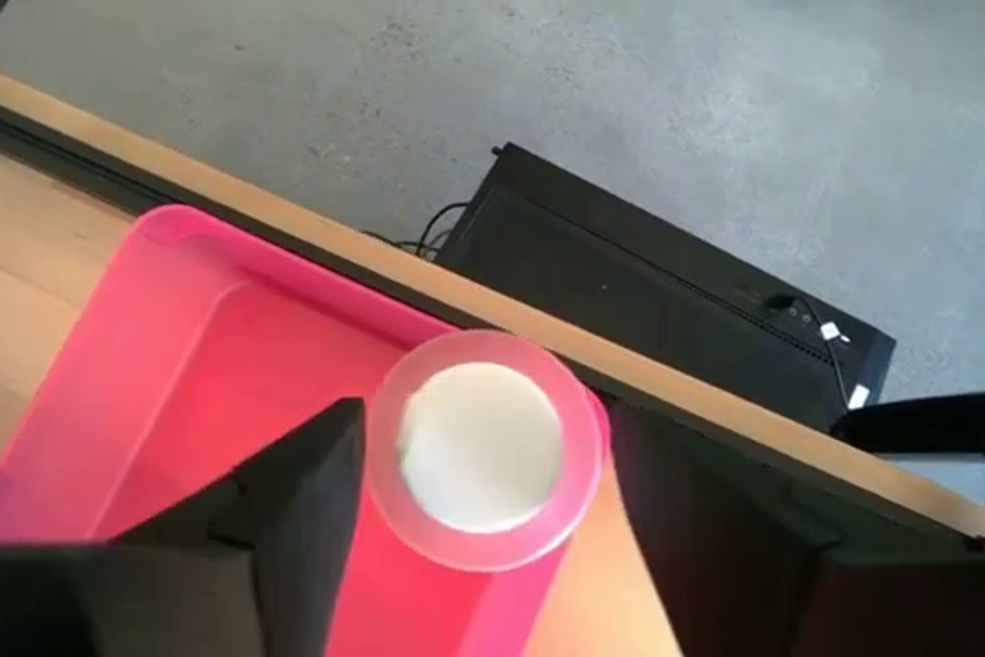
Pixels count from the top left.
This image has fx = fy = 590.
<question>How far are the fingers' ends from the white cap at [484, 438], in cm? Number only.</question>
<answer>0.6</answer>
